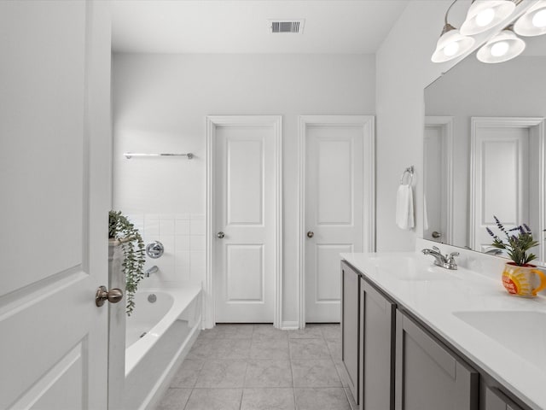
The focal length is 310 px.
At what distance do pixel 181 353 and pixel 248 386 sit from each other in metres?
0.61

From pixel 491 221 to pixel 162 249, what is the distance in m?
2.57

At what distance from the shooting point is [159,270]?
2.95 m

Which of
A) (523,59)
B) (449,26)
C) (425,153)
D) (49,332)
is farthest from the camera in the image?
(425,153)

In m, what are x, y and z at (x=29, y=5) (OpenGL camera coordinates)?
(-0.48, 0.39, -0.60)

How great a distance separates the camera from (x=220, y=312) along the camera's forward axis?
2982 mm

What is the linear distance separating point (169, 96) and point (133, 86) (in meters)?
0.35

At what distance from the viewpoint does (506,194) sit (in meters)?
1.29

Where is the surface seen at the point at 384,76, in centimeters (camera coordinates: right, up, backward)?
(97, 112, -269)

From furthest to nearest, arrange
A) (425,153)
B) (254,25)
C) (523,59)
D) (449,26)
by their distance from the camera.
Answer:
1. (254,25)
2. (425,153)
3. (449,26)
4. (523,59)

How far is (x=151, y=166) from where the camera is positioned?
2.94 m

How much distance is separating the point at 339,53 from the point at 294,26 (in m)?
0.63

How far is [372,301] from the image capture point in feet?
4.45

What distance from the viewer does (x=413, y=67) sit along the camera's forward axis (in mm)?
2107

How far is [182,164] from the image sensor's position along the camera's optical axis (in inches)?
115

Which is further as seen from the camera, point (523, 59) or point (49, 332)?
point (523, 59)

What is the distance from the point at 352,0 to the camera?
217cm

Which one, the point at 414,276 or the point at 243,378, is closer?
the point at 414,276

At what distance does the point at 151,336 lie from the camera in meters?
1.89

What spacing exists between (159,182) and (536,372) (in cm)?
289

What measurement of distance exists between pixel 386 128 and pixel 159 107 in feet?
6.90

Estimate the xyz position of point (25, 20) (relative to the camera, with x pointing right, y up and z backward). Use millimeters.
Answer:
(-476, 353, -589)

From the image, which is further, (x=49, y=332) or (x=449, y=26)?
(x=449, y=26)
